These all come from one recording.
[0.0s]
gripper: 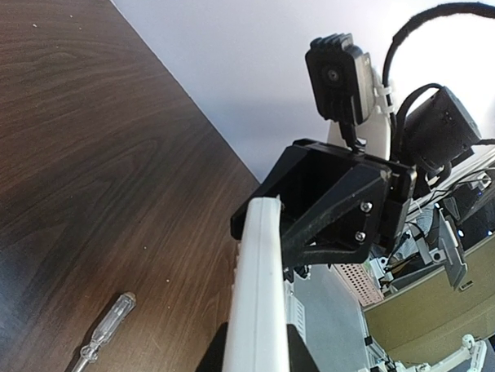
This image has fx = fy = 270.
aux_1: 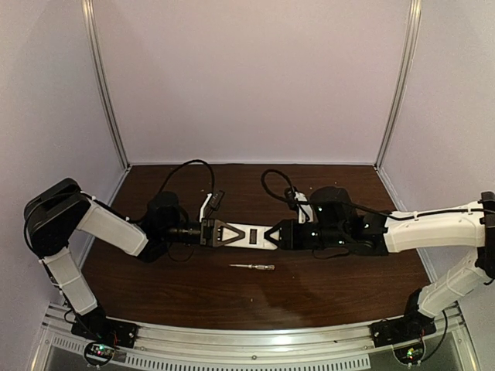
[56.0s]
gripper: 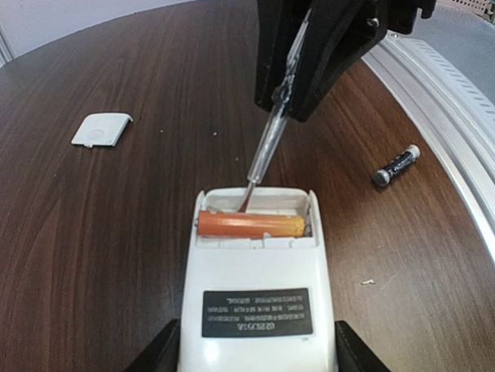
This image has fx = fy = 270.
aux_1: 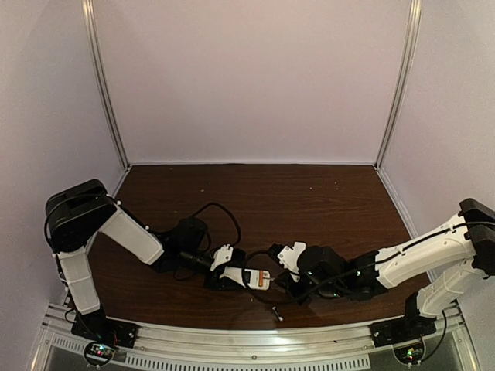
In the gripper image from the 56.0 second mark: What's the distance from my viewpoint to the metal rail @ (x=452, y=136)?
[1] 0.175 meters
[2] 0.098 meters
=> 1
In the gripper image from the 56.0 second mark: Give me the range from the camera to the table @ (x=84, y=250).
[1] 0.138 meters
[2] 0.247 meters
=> 1
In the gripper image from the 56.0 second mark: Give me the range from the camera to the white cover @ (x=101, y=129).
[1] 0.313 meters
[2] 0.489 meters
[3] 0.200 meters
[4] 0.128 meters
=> 3
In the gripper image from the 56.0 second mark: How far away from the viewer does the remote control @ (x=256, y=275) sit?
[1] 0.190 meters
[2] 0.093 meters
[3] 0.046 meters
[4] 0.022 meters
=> 2
